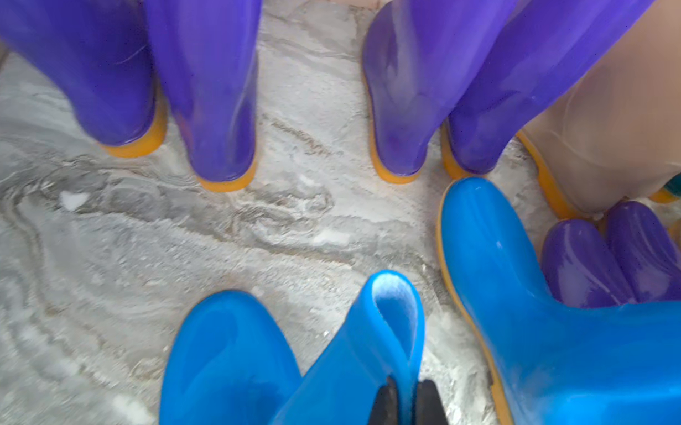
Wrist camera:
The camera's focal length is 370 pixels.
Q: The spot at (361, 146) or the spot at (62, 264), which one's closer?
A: It looks like the spot at (62, 264) is nearer.
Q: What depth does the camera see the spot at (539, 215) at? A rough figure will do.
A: I'd say 40 cm.
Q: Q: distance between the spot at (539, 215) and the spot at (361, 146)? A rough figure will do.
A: 22 cm or so.
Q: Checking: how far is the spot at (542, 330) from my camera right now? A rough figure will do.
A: The spot at (542, 330) sits about 24 cm away.
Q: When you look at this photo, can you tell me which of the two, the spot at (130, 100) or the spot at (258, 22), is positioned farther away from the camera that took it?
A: The farther one is the spot at (130, 100).
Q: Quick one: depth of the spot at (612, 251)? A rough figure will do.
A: That's 35 cm.
